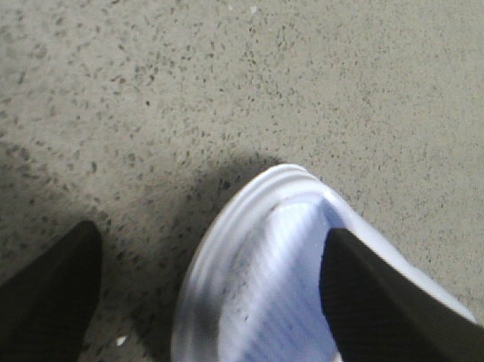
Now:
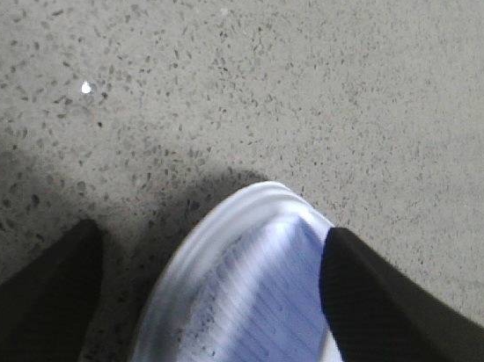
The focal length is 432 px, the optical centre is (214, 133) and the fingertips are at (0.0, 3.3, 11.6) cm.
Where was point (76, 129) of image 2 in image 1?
[128, 106]
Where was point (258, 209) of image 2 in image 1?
[283, 187]
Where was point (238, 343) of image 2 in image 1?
[266, 312]
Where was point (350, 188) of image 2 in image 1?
[364, 182]
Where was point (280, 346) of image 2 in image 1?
[302, 322]
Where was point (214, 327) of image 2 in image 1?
[248, 292]
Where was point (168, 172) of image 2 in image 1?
[204, 152]
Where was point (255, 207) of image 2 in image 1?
[281, 186]
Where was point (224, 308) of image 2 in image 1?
[256, 277]
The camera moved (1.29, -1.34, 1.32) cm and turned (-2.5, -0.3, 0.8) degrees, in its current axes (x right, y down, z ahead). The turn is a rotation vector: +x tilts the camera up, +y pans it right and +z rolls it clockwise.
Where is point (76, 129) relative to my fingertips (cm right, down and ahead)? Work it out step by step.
In image 1: (128, 106)
Lens distortion: small
With the camera's turn undone = (128, 106) rotated by (2.5, 0.3, -0.8) degrees = (130, 88)
Parallax in x = 130 - 76 = 54 px
Pixels from centre = 130 - 214 = -84 px
Depth = (focal length · move right - pixels from centre · move ahead) / parallax = (432 · 1.29 - (-84) · 1.32) / 54 = (557.28 - (-110.88)) / 54 = 668.16 / 54 = 12.4 cm
Right of the camera = (x - centre x) · depth / focal length = (76 - 214) · 12.4 / 432 = -4.0 cm
Down from the camera = (y - centre y) · depth / focal length = (129 - 133) · 12.4 / 432 = -0.1 cm
From the fingertips = (right, down, depth) - fingertips = (-4.0, -0.1, 12.4) - (0.0, 3.3, 11.6) = (-4.0, -3.4, 0.8) cm
Would the fingertips close on that exact spot? no
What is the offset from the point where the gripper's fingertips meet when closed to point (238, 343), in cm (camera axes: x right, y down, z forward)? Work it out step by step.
In image 1: (266, 312)
Lens distortion: small
With the camera's turn undone = (266, 312) rotated by (2.5, 0.3, -0.8) degrees = (270, 290)
Parallax in y = 290 - 343 = -53 px
Pixels from centre = 290 - 133 = 157 px
Depth = (focal length · move down - pixels from centre · move ahead) / parallax = (432 · (-1.34) - 157 · 1.32) / (-53) = (-578.88 - 207.24) / (-53) = -786.12 / (-53) = 14.8 cm
Right of the camera = (x - centre x) · depth / focal length = (238 - 214) · 14.8 / 432 = 0.8 cm
Down from the camera = (y - centre y) · depth / focal length = (343 - 133) · 14.8 / 432 = 7.2 cm
From the fingertips = (right, down, depth) - fingertips = (0.8, 7.2, 14.8) - (0.0, 3.3, 11.6) = (0.8, 3.9, 3.2) cm
Would the fingertips close on that exact spot? no
